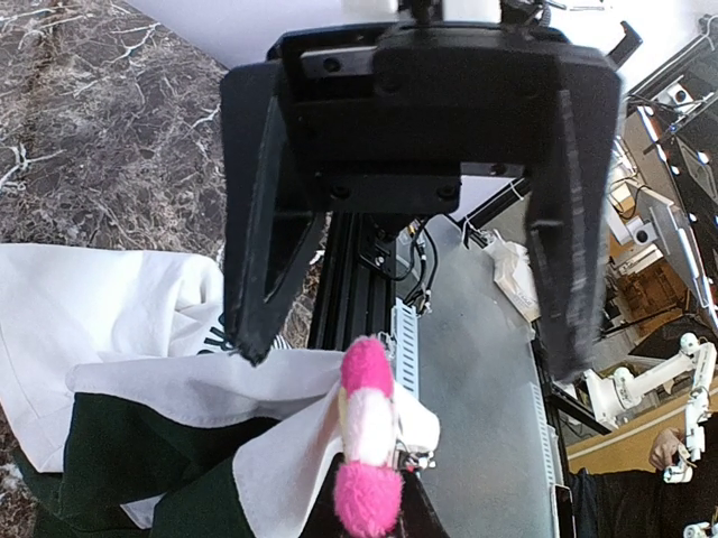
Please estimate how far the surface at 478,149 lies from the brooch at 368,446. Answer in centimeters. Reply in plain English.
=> A straight line from the surface at 478,149 to the brooch at 368,446 would be 9.7 centimetres long.
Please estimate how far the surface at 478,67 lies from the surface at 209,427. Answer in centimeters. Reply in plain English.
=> A straight line from the surface at 478,67 to the surface at 209,427 would be 15.2 centimetres long.
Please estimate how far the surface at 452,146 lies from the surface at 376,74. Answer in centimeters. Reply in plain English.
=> A straight line from the surface at 452,146 to the surface at 376,74 would be 3.6 centimetres long.
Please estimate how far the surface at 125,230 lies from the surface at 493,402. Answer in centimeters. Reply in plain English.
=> A straight line from the surface at 125,230 to the surface at 493,402 would be 54.8 centimetres long.
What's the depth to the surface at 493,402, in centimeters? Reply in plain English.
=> In camera coordinates, the surface at 493,402 has a depth of 55.1 centimetres.
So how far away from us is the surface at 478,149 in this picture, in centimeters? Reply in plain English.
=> The surface at 478,149 is at a depth of 11.9 centimetres.
